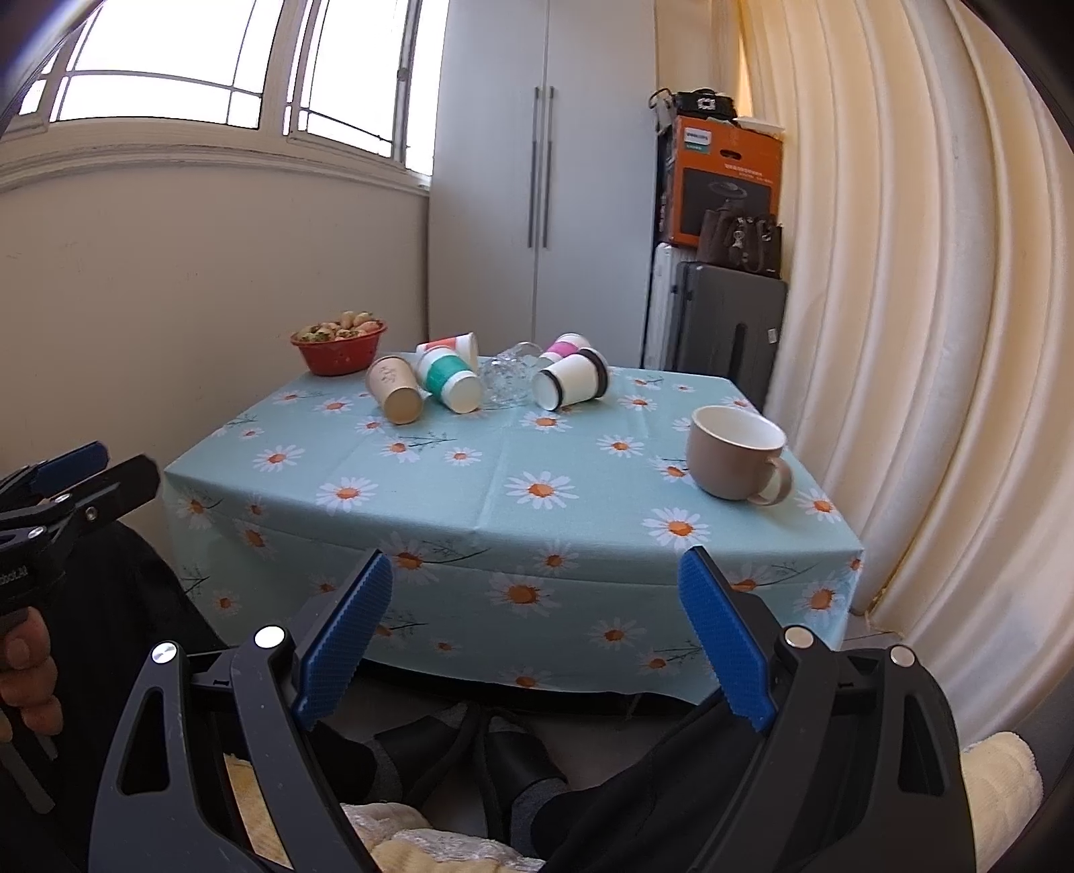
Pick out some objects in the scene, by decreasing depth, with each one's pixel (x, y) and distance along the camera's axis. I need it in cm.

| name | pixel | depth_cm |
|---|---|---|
| white wardrobe | [542, 200] | 158.3 |
| dark gray suitcase | [727, 322] | 124.5 |
| orange cardboard box | [709, 164] | 117.6 |
| red bowl | [355, 354] | 66.5 |
| red white paper cup | [568, 344] | 64.5 |
| red white paper cup | [465, 345] | 63.6 |
| red white paper cup | [582, 375] | 55.3 |
| red white paper cup | [441, 371] | 53.6 |
| brown paper cup | [391, 380] | 49.6 |
| beige ceramic mug | [734, 453] | 34.2 |

